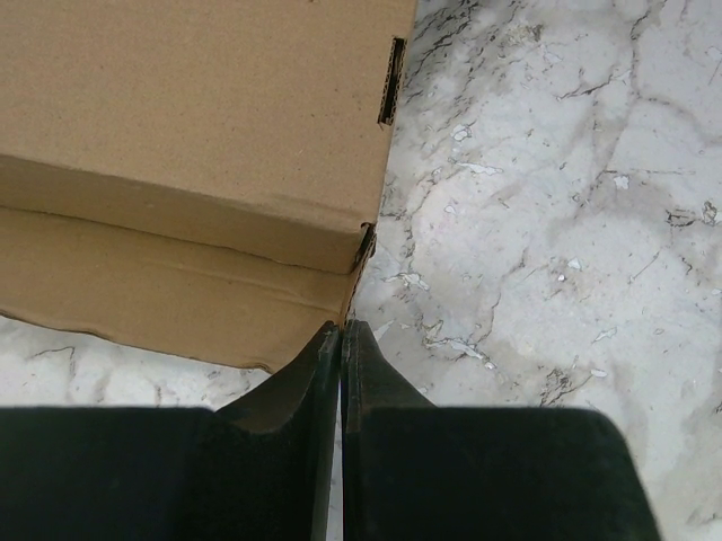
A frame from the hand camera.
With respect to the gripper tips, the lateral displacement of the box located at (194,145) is 4.0 cm to the left.
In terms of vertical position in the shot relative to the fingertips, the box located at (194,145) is further up.
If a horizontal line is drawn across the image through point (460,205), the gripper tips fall below it.
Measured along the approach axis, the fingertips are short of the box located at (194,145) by 2.6 cm.
